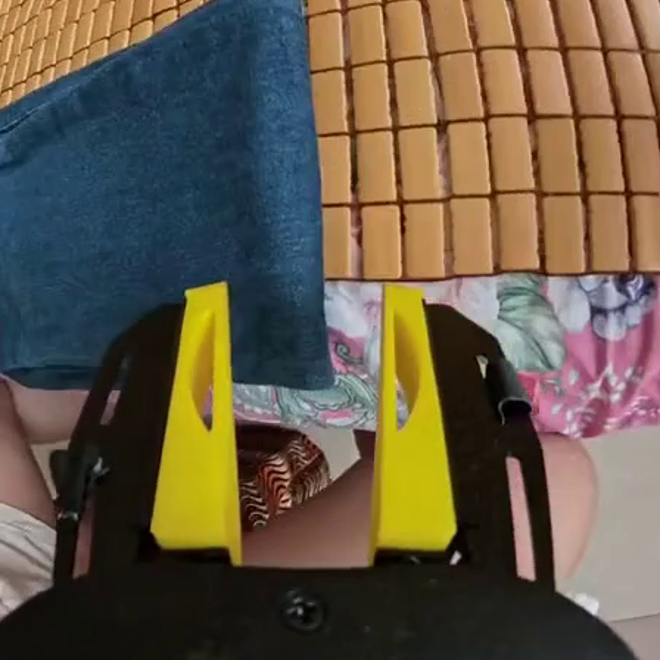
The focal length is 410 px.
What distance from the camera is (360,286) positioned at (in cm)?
20.8

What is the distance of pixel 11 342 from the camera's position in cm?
27.5

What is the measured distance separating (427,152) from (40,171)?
0.264m

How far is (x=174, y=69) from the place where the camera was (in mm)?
188

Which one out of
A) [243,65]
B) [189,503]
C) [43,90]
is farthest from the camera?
[43,90]

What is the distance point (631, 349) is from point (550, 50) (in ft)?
0.500

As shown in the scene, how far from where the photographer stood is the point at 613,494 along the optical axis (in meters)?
0.670

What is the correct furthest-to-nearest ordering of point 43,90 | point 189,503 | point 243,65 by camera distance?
point 43,90 > point 243,65 > point 189,503

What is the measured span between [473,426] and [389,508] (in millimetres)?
25

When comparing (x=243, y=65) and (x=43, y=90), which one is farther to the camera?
(x=43, y=90)

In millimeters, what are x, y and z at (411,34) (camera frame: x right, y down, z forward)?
(45, -150, 177)

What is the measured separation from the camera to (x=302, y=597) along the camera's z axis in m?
0.049

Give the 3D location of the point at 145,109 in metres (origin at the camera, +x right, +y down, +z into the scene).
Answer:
(-0.107, -0.126, 0.202)

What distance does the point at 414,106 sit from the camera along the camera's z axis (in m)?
0.184

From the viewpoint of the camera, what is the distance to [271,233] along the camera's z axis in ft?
0.599

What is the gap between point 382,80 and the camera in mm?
186

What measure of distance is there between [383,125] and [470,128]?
0.142 feet

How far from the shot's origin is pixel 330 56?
0.191m

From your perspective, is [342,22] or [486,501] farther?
[342,22]

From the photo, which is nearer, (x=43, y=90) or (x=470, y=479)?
(x=470, y=479)

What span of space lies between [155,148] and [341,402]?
0.179 meters

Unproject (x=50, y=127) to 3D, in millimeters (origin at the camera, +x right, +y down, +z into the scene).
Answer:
(-196, -139, 226)

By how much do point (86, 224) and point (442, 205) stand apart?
8.43 inches
